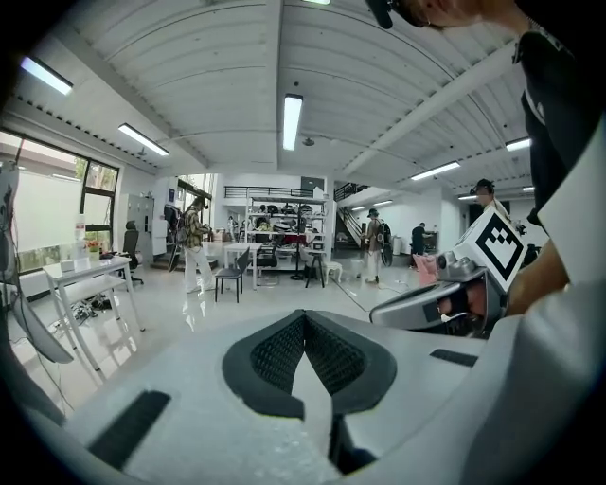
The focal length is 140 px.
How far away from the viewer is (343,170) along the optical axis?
12.362 ft

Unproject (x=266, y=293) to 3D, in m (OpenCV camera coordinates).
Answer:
(-0.588, 0.932, 2.342)

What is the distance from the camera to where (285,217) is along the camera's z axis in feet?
11.032

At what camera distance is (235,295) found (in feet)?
7.093

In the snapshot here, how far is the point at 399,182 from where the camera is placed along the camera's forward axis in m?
4.018

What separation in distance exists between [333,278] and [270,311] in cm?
181.0

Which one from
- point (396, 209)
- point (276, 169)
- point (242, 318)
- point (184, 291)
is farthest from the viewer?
point (396, 209)

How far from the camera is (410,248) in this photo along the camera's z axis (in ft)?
15.119

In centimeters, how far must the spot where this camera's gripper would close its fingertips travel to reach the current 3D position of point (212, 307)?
220.8

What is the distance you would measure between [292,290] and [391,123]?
3.350 metres

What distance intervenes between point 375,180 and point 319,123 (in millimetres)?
2903

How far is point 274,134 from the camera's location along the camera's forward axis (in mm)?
2152

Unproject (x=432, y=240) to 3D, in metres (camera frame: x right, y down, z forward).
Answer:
(4.350, 0.026, 3.731)

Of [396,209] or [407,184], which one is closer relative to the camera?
[407,184]

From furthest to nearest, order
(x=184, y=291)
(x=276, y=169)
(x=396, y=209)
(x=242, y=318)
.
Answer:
1. (x=396, y=209)
2. (x=276, y=169)
3. (x=184, y=291)
4. (x=242, y=318)

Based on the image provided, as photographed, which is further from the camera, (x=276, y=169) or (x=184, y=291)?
(x=276, y=169)

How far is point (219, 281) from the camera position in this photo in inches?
103.13

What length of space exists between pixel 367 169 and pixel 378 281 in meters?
2.983

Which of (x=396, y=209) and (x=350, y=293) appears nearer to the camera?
(x=350, y=293)

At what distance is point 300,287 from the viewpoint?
105.83 inches

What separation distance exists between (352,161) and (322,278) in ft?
9.611

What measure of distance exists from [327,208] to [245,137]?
99.07 inches

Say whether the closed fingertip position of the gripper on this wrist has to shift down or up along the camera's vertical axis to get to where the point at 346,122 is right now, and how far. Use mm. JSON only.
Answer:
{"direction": "up", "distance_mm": 1979}

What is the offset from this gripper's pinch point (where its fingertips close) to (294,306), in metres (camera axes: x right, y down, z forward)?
(-0.090, 0.923, 1.847)

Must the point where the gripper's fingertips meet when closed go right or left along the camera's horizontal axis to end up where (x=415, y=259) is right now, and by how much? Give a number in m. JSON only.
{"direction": "right", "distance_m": 1.387}

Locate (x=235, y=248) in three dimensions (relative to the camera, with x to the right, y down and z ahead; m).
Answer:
(-1.116, 0.160, 2.312)

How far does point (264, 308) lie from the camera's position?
185.7 cm
